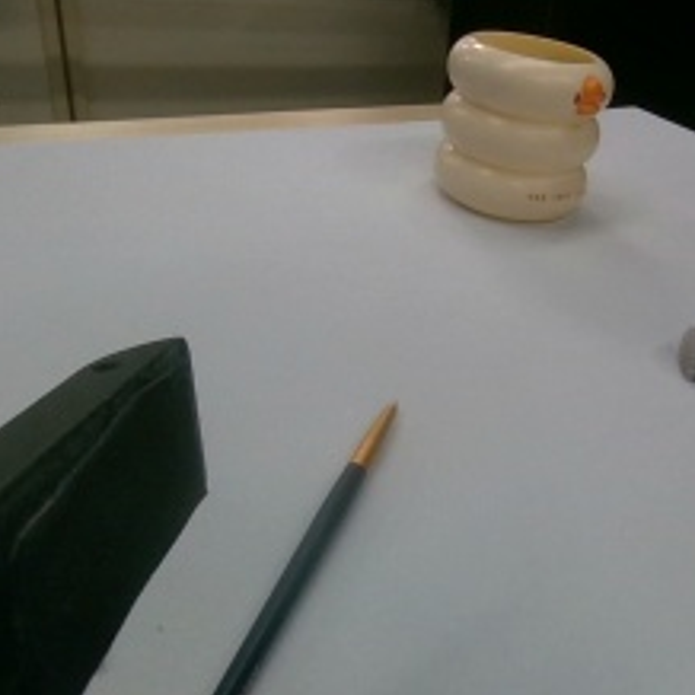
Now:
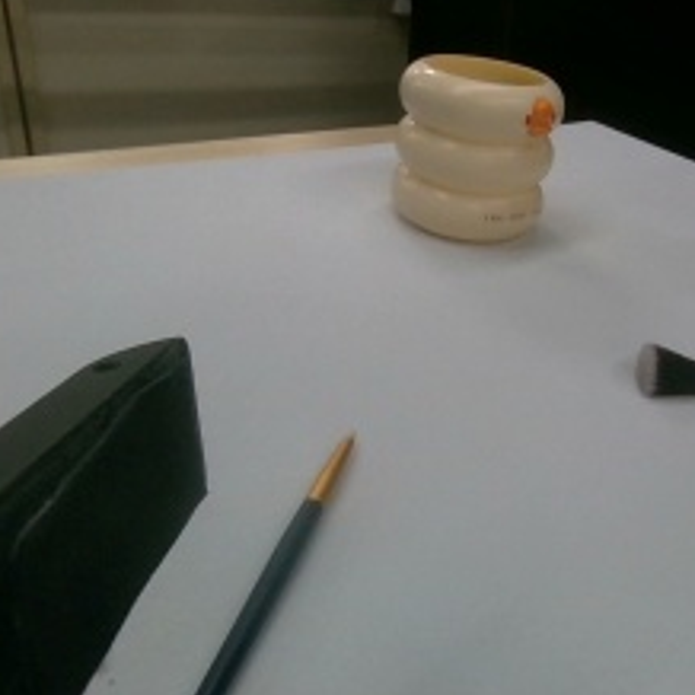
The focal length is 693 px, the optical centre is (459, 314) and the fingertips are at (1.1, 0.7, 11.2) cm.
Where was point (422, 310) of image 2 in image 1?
[464, 287]
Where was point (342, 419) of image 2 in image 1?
[382, 391]
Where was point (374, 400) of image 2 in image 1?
[414, 374]
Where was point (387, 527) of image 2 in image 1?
[427, 497]
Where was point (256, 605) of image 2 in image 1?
[294, 575]
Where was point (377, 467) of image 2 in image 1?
[417, 438]
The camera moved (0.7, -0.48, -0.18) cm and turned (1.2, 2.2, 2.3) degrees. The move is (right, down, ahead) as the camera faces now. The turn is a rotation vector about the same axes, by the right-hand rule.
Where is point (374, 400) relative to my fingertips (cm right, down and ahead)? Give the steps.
Match in image 1: (414, 374)
Lens distortion: small
With the camera's turn undone = (414, 374) rotated by (-1.2, -2.2, -2.3) degrees = (390, 391)
Disparity in x = 390 − 374 = 16 px
Pixels from centre = 390 − 459 = -69 px
Depth = (focal length × move right − pixels from centre × move ahead) ÷ disparity = (693 × 0.7 − (-69) × (-0.18)) ÷ 16 = (485.1 − 12.42) ÷ 16 = 472.68 ÷ 16 = 29.5 cm
Right of the camera = (x − centre x) × depth ÷ focal length = (374 − 459) × 29.5 ÷ 693 = -3.6 cm
Down from the camera = (y − centre y) × depth ÷ focal length = (400 − 314) × 29.5 ÷ 693 = 3.7 cm
From the fingertips = (right, down, depth) − fingertips = (-3.6, 3.7, 29.5) − (1.1, 0.7, 11.2) = (-4.7, 3.0, 18.3) cm
Between the fingers? no
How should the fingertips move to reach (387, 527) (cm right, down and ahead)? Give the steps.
Match in image 1: (427, 497)
Lens distortion: small
With the camera's turn undone = (427, 497) rotated by (-1.2, -2.2, -2.3) degrees = (408, 515)
Disparity in x = 408 − 387 = 21 px
Pixels from centre = 408 − 459 = -51 px
Depth = (focal length × move right − pixels from centre × move ahead) ÷ disparity = (693 × 0.7 − (-51) × (-0.18)) ÷ 21 = (485.1 − 9.18) ÷ 21 = 475.92 ÷ 21 = 22.7 cm
Right of the camera = (x − centre x) × depth ÷ focal length = (387 − 459) × 22.7 ÷ 693 = -2.4 cm
Down from the camera = (y − centre y) × depth ÷ focal length = (527 − 314) × 22.7 ÷ 693 = 7.0 cm
From the fingertips = (right, down, depth) − fingertips = (-2.4, 7.0, 22.7) − (1.1, 0.7, 11.2) = (-3.5, 6.3, 11.5) cm
Between the fingers? no
